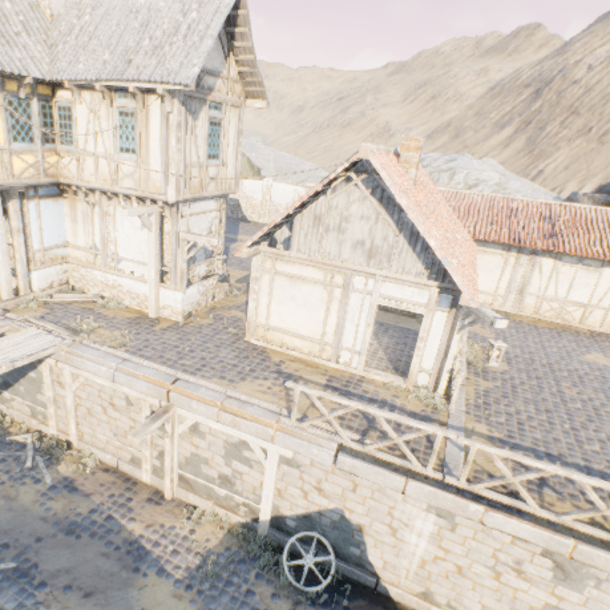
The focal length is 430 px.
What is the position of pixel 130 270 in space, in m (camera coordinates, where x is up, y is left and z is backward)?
(1.21, 6.13, -14.31)

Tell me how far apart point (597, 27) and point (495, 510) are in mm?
97389

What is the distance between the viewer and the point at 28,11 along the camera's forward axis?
12.4 metres

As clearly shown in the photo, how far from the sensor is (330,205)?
36.6 ft

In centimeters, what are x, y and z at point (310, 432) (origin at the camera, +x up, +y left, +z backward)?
(-280, -7, -932)

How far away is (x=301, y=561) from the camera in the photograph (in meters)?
9.71

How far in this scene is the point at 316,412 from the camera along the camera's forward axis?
1031cm

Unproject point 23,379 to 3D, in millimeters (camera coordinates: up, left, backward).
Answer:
(-2313, 8781, -12291)

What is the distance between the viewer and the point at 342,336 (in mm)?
12203

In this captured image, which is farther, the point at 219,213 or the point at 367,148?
the point at 219,213

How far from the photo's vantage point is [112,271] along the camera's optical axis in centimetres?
1455

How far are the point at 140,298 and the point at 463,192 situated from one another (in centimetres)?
1585

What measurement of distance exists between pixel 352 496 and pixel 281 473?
1686 mm

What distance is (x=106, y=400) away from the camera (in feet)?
36.8

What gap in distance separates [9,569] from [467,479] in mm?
10008

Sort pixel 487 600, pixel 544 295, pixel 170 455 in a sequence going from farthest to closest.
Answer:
pixel 544 295 → pixel 170 455 → pixel 487 600

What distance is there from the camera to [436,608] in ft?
30.7

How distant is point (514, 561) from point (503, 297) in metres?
12.8

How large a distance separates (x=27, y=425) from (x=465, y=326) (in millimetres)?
13205

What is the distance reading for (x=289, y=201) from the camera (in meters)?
31.4

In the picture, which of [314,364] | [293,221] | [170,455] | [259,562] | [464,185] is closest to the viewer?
[259,562]

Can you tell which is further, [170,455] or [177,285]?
[177,285]
